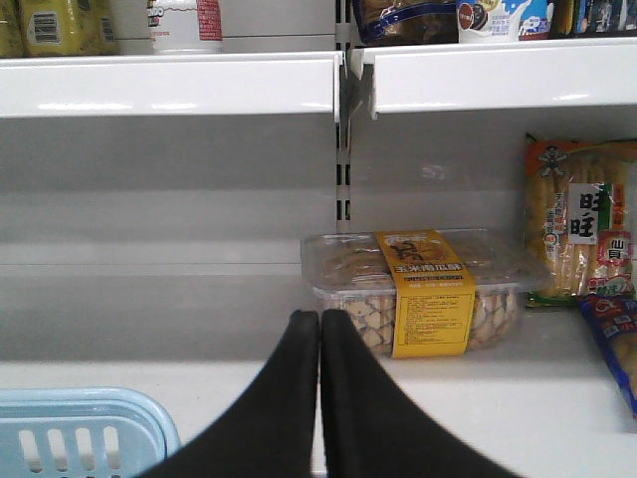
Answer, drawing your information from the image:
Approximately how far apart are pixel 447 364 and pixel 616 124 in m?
0.369

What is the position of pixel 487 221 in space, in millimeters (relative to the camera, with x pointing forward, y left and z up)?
(650, -225, 6)

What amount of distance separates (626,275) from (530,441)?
0.920 feet

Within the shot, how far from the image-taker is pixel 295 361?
0.089 meters

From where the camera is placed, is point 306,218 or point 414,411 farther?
point 306,218

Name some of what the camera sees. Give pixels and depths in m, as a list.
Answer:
- basket [89,413]: 0.308 m
- yellow label [427,289]: 0.451 m
- coke [185,26]: 0.344 m

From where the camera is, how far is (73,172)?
2.175ft

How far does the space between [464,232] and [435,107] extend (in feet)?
1.201

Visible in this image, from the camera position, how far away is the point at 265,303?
62.5 cm

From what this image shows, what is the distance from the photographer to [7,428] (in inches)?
12.08

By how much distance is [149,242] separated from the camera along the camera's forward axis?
2.271 feet

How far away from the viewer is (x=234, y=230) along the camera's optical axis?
0.678 metres

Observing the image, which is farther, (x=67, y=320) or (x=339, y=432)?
(x=67, y=320)

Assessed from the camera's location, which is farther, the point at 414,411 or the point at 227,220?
the point at 227,220

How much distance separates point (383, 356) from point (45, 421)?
1.005ft

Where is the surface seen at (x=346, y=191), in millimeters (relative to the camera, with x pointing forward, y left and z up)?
(649, -39, 46)

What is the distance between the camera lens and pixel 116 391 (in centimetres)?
31.2

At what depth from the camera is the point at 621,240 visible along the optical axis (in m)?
0.563
